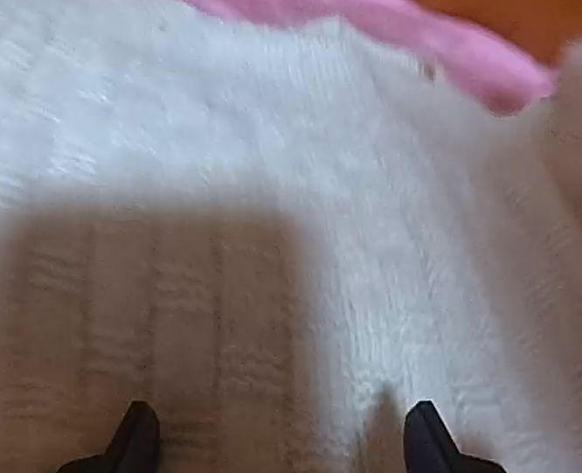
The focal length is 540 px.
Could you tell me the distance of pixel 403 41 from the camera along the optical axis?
0.404m

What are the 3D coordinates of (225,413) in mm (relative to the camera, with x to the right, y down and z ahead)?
(-15, 40, 119)

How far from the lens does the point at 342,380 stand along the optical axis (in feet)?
0.439

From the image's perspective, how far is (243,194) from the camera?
0.542 ft

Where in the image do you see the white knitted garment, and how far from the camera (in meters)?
(140, 239), 0.140 meters

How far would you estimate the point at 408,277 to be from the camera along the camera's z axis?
16.3 cm

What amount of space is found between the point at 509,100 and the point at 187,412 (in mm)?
418

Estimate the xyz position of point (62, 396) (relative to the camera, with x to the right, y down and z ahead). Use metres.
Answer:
(-0.050, 0.034, 0.106)

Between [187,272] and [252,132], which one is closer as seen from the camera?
[187,272]

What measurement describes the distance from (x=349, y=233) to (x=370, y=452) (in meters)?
0.070

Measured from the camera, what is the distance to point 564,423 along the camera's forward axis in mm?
137

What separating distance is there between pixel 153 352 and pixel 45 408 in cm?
2.9

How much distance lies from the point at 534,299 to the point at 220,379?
10.6 centimetres

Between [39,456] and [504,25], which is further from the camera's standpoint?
[504,25]

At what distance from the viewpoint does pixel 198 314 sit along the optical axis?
0.132m

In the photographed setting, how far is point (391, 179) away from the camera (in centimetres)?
19.3

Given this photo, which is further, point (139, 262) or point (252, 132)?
point (252, 132)

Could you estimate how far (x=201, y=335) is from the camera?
12.9 cm
